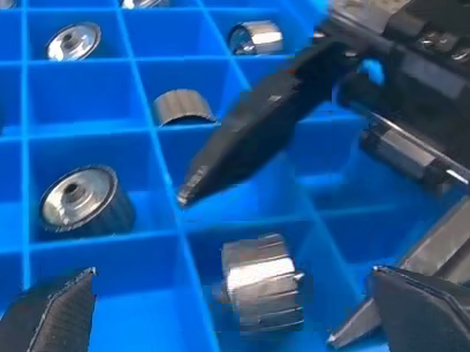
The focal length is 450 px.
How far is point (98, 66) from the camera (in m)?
0.216
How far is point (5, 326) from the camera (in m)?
0.073
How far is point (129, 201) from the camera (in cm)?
18.7
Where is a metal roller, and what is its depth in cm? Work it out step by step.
Location: (85, 204)
Opposite edges: (40, 207), (127, 196)
Span in pixels = sqrt((127 - 40)^2 + (207 - 196)^2) = 88 px
True span ≈ 3.5 cm
Distance from the camera = focal length * true span / span in pixels = 450 * 3.5 / 88 = 17.9 cm
